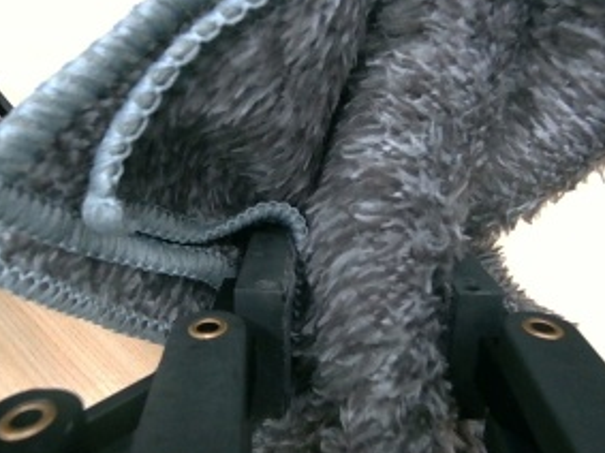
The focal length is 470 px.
What's the z-distance of the grey fuzzy cloth @ x=413, y=97 from the camera (millimetres)? 83
How far away does the surface at x=364, y=238 sit from the point where this was shot (millimetres)? 80
What is the distance between the camera and the surface at x=576, y=364 (millimetres)? 61
